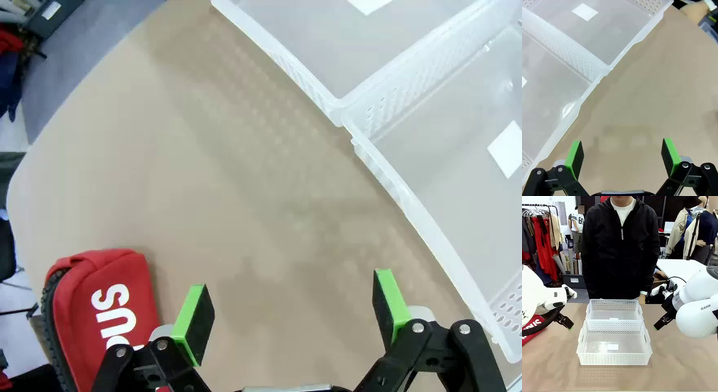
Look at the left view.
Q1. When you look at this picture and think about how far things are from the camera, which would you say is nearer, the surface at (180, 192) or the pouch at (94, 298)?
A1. The pouch at (94, 298).

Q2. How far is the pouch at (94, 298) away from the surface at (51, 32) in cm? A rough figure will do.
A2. Around 275 centimeters.

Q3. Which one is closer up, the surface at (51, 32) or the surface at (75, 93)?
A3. The surface at (75, 93) is closest.

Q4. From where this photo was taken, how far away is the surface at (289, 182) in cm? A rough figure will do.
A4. Approximately 25 centimeters.

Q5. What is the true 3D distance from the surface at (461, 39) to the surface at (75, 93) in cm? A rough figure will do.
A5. The distance is about 45 centimeters.

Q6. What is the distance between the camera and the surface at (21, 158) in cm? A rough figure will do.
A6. 119 centimeters from the camera.

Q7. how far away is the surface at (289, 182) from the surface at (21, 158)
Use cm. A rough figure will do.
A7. My estimate is 162 centimeters.

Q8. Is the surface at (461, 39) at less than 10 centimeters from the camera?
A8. No

